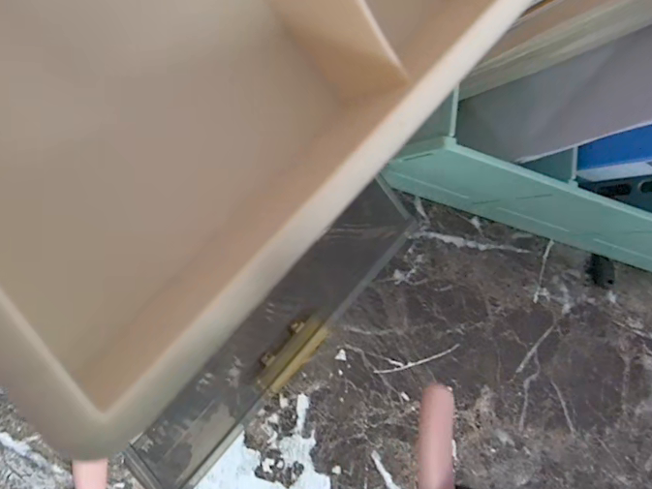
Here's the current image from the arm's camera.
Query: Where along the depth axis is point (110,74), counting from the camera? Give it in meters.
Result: 0.125m.
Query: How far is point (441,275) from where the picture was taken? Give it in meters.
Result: 0.469m.
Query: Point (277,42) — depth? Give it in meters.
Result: 0.145m.
